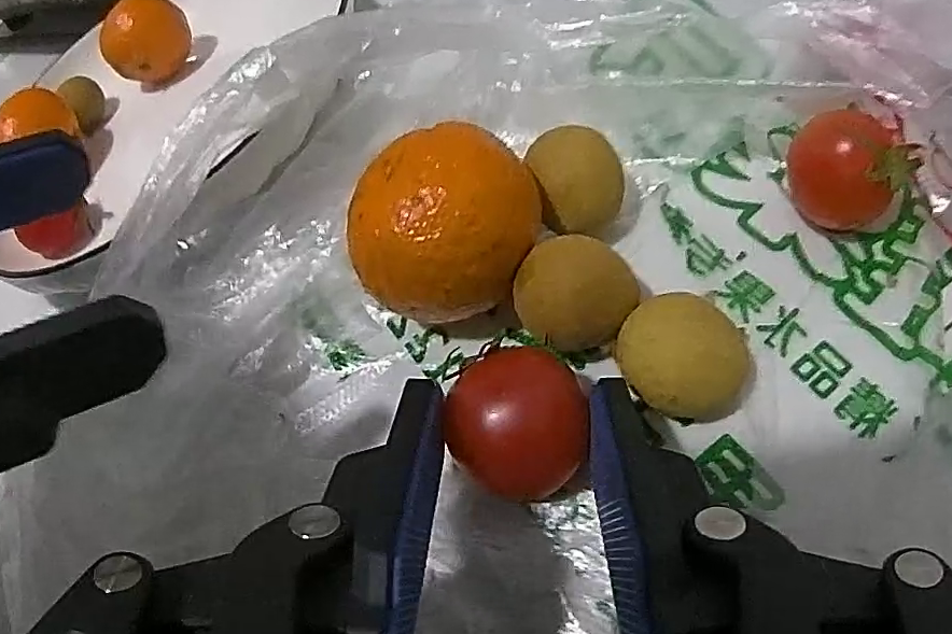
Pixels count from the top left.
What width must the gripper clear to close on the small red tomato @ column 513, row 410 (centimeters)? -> About 2.8 cm across.
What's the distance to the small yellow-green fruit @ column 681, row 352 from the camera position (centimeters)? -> Looks like 12.0 cm.
